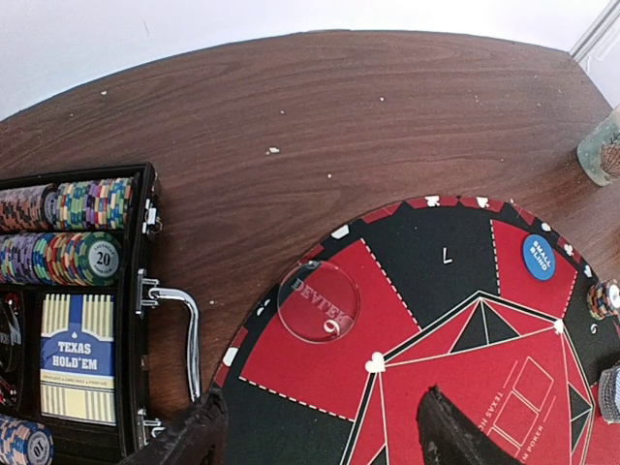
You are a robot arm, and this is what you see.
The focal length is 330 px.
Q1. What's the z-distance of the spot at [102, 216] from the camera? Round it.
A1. 20 centimeters

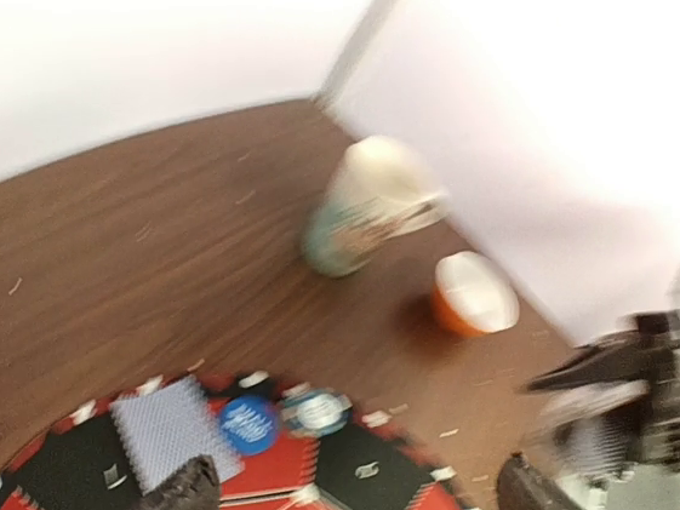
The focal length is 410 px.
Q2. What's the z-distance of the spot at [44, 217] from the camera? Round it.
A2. 32 centimeters

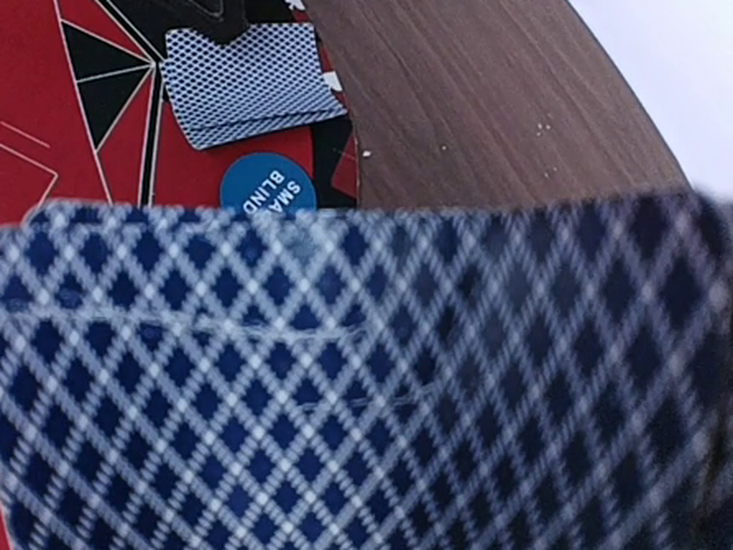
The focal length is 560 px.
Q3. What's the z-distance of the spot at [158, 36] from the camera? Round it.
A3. 26 centimeters

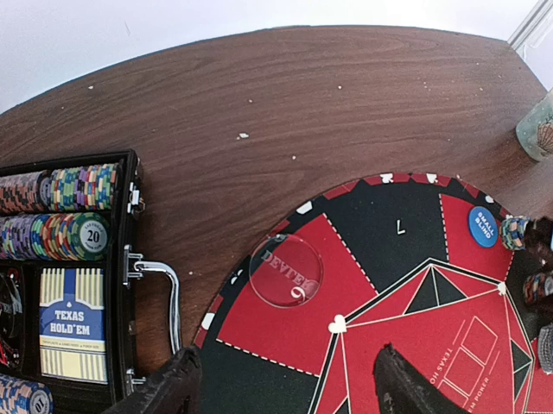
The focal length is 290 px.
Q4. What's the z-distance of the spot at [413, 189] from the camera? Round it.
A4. 28 centimeters

